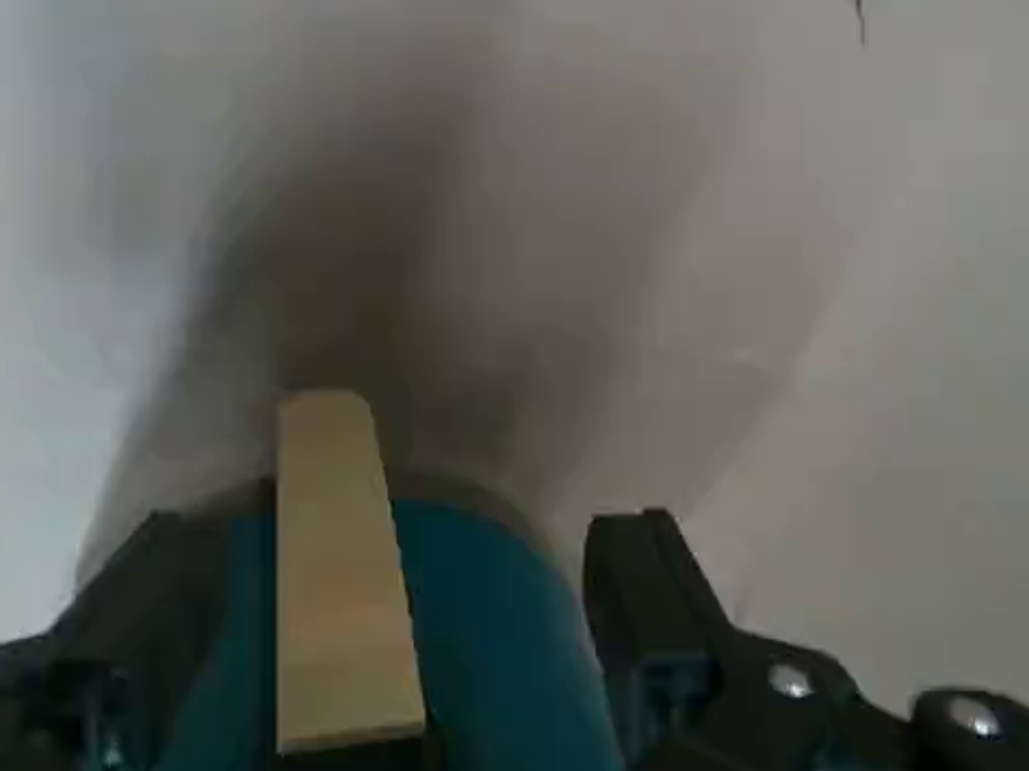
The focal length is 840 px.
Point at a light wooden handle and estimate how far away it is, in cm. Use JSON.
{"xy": [339, 572], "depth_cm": 23.3}
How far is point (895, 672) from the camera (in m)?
0.479
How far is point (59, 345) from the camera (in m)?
0.281
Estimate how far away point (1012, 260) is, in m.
0.351
